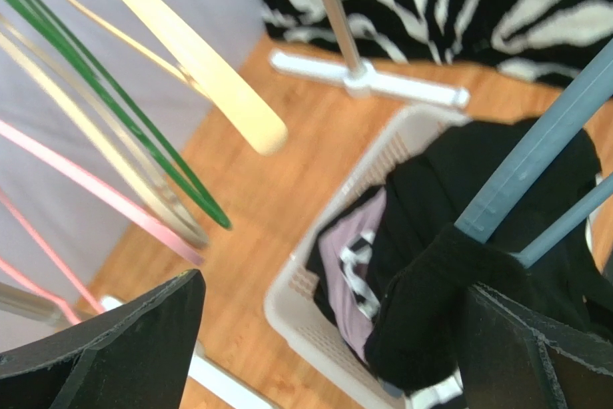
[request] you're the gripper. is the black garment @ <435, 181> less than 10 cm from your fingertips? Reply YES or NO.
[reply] NO
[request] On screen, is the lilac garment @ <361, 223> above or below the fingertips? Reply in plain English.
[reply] In the photo, the lilac garment @ <361, 223> is above the fingertips.
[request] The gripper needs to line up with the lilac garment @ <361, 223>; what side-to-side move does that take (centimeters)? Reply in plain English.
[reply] The arm's lateral step to align the jaws with the lilac garment @ <361, 223> is 3.7 cm right.
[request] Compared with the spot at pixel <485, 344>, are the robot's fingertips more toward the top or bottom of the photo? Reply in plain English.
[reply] The robot's fingertips are closer to the top edge than the spot at pixel <485, 344>.
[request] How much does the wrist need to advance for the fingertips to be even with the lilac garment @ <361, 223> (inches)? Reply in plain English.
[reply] Along the tool axis, the lilac garment @ <361, 223> sits beyond the tool tip by 9.3 in.
